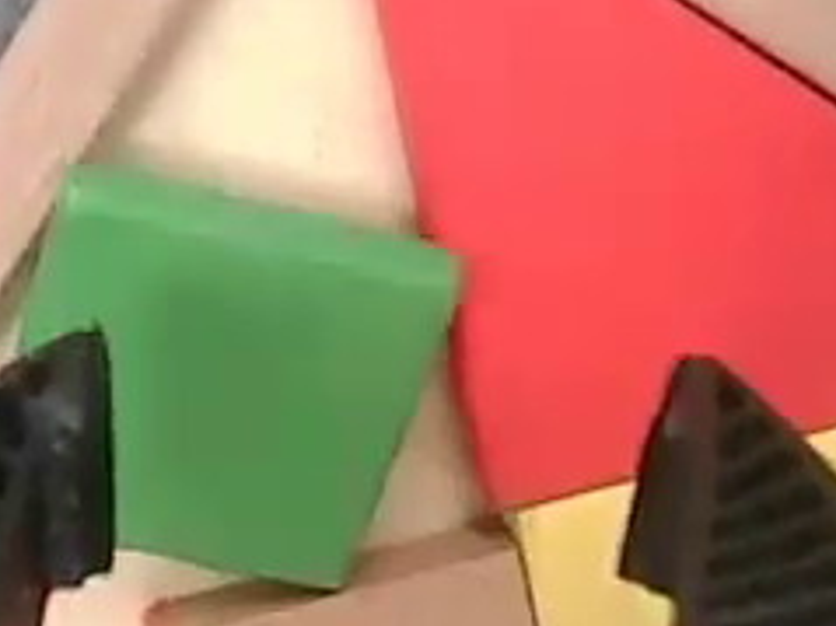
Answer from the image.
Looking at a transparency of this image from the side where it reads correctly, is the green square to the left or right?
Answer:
left
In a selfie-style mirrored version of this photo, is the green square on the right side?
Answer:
yes
